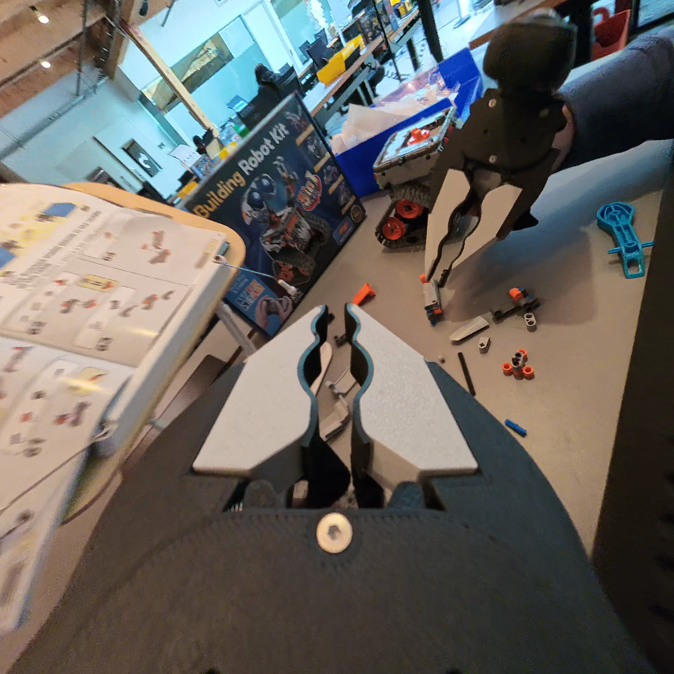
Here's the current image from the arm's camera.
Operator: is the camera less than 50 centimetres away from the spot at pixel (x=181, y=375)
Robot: no
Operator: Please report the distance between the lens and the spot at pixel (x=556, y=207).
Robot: 33.1 centimetres
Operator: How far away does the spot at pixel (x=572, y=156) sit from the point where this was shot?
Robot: 26.8 centimetres
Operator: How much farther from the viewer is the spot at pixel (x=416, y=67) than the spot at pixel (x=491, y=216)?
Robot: 277.3 centimetres
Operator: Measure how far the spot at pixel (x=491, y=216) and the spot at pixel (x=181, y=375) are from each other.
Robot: 61.8 centimetres
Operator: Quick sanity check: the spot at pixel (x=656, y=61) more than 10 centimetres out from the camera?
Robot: yes
